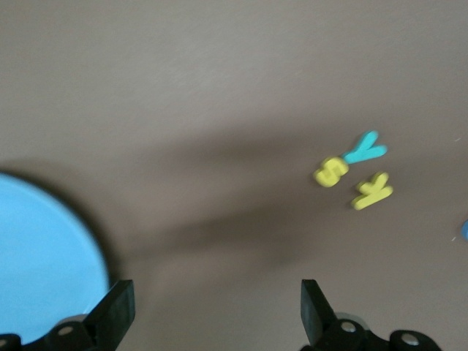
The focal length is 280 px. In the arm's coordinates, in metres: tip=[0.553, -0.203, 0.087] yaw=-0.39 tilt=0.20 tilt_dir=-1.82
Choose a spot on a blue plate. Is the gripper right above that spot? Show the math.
Blue plate: pixel (54, 277)
Where the gripper would land: (221, 218)
Offset right in the picture ≈ -0.154 m
Offset up in the picture ≈ -0.050 m
Picture right, in the arm's axes = (cos(yaw), sin(yaw)) = (cos(-0.39), sin(-0.39)) = (0.925, -0.380)
Picture up, in the arm's axes = (-sin(yaw), cos(yaw)) = (0.380, 0.925)
Move = offset right * picture right + offset up * picture up = -0.154 * (0.925, -0.380) + (-0.050) * (0.380, 0.925) = (-0.161, 0.012) m
Target = tip + move = (0.553, -0.203) + (-0.161, 0.012) = (0.392, -0.191) m
Distance to move = sqrt((-0.161)^2 + 0.012^2) = 0.161 m
Lined up (within 0.02 m)? 0.161 >= 0.02, so no
